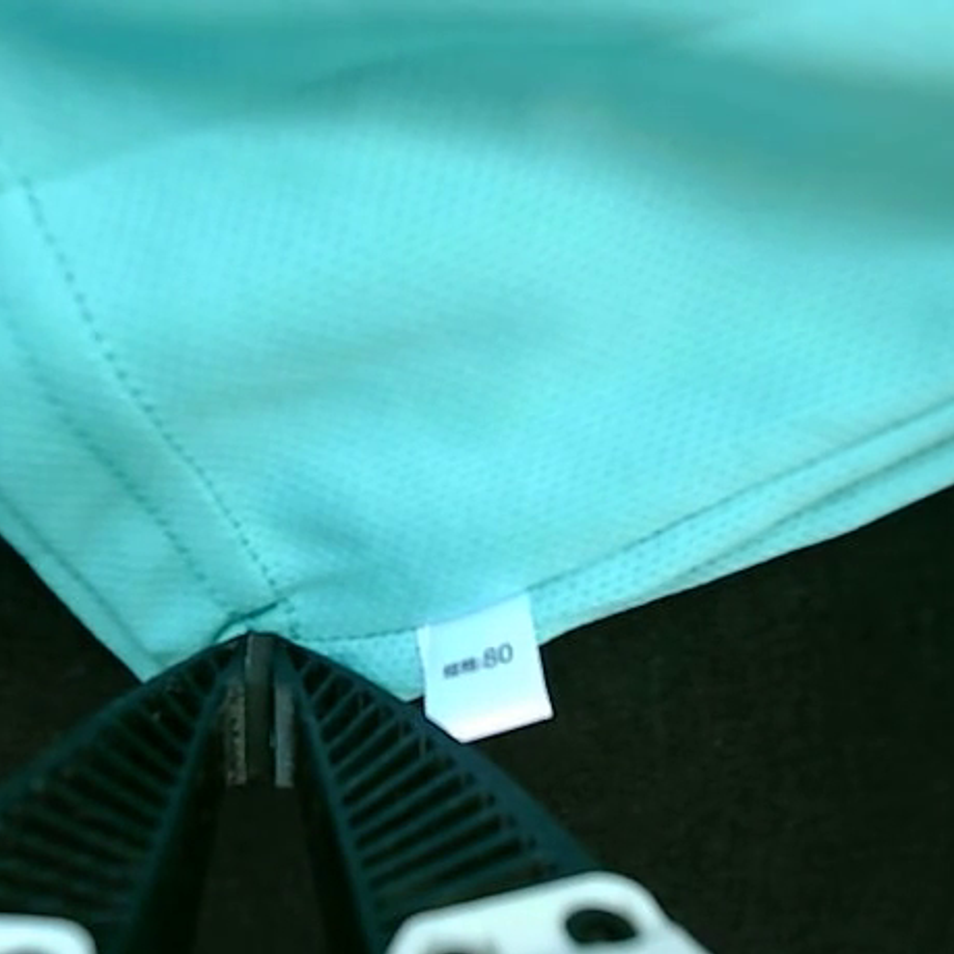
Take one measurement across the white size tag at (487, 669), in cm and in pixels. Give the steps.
Physical size ~ 1.7 cm
Edge pixels: (423, 683), (539, 659)
Size in pixels = sqrt((539 - 423)**2 + (683 - 659)**2) = 118 px
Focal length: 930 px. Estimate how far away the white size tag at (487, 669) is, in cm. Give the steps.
Depth = focal length * physical size / size in pixels = 930 * 1.7 / 118 = 13.4 cm
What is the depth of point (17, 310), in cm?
11.6
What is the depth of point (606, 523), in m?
0.132
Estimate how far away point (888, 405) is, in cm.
13.2
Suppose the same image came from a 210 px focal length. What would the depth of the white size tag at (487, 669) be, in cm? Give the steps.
Depth = focal length * physical size / size in pixels = 210 * 1.7 / 118 = 3.0 cm
